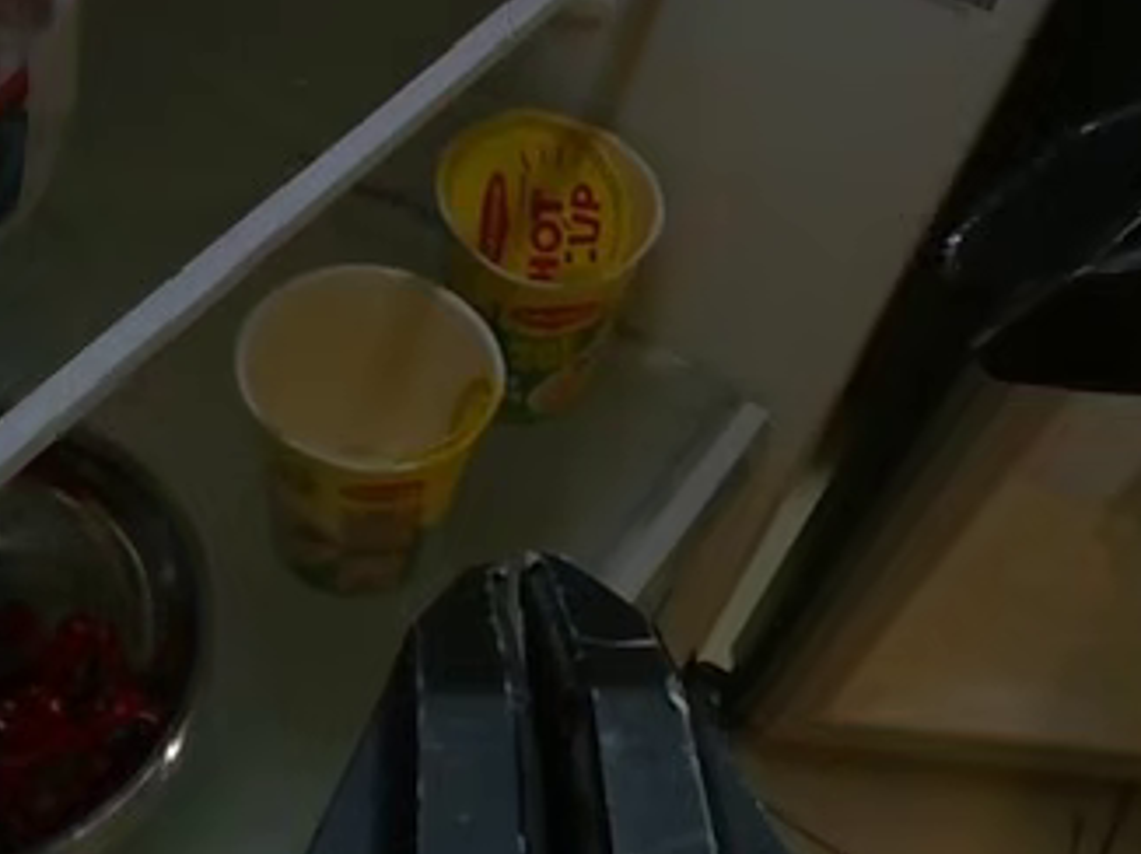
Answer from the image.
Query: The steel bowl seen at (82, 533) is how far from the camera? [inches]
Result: Its depth is about 22.3 in.
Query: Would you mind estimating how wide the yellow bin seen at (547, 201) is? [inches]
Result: 3.5 in, roughly.
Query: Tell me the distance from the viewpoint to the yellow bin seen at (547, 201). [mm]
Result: It's about 601 mm away.
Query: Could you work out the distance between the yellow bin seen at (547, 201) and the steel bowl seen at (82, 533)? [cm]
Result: approx 24.0 cm
